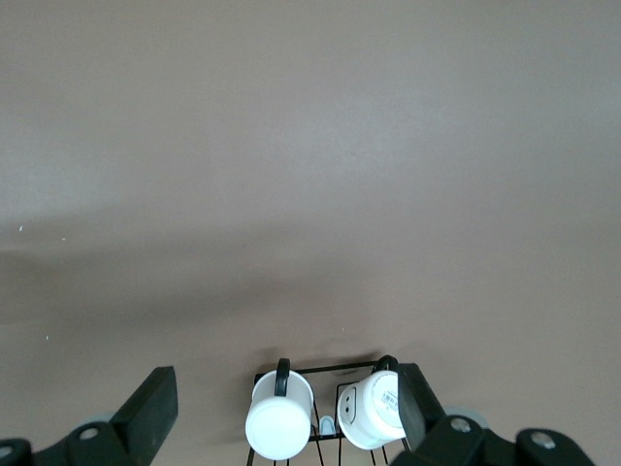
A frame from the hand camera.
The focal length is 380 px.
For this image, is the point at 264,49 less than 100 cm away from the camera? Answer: Yes
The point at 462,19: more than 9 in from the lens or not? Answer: Yes
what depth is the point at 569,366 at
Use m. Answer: Roughly 0.656 m from the viewpoint.
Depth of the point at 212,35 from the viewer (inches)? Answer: I'd say 22.1 in.
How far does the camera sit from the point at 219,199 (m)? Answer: Its depth is about 0.601 m.
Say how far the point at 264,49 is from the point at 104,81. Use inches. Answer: approx 9.8 in
